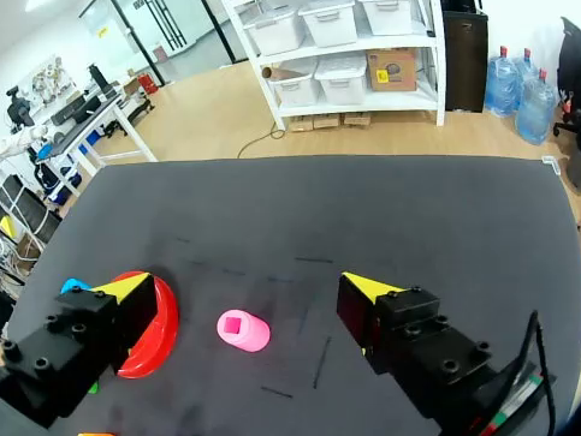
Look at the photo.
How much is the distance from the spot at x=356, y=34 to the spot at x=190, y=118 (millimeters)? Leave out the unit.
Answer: 1907
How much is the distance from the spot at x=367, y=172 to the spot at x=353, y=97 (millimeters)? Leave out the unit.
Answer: 1208
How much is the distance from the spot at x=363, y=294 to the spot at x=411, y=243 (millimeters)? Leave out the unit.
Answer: 223
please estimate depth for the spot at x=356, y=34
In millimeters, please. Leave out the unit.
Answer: 997
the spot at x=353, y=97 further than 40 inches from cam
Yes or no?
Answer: Yes.
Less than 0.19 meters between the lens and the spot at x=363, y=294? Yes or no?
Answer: Yes.
